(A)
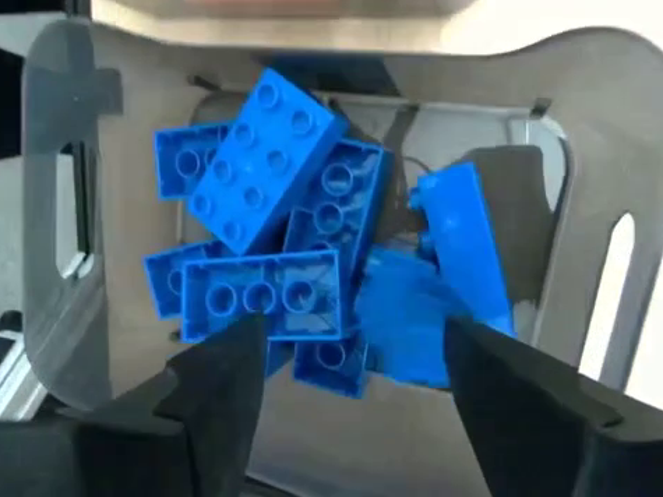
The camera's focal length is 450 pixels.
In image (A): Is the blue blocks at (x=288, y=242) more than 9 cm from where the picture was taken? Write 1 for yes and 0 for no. 1
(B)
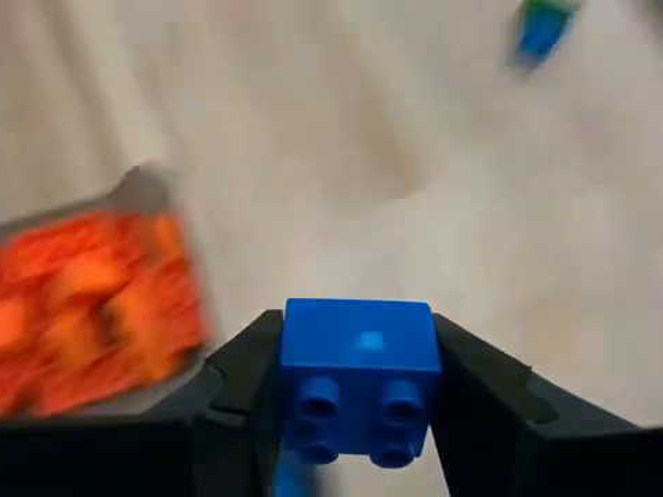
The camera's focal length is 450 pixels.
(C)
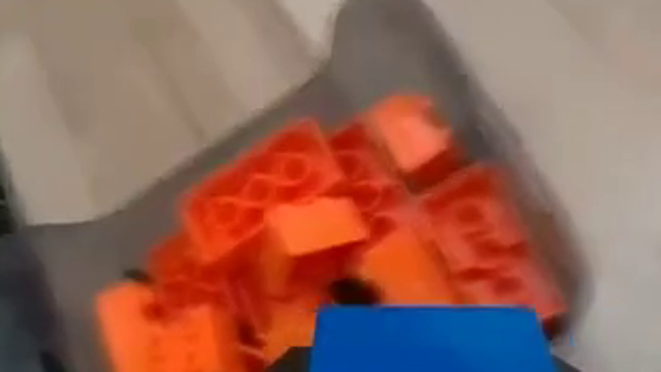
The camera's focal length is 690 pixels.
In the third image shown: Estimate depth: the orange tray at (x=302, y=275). Approximately 23.9 cm.
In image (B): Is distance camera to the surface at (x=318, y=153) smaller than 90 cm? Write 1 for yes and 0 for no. 1
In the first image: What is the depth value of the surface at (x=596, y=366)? Roughly 18.2 cm.
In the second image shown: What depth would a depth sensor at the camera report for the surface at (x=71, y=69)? Depth: 39.2 cm.
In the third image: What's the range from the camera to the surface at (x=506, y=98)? 29.6 cm or so.
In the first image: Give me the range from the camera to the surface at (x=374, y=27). Approximately 19.3 cm.
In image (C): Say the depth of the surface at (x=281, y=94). That's 34.4 cm.
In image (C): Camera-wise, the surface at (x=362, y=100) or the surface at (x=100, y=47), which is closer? The surface at (x=362, y=100).
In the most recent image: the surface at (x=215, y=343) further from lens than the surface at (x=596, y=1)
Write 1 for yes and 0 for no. 0
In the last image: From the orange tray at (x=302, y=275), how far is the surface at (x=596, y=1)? Straight line: 17.3 cm.
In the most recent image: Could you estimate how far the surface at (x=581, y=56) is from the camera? I'd say 28.9 cm.
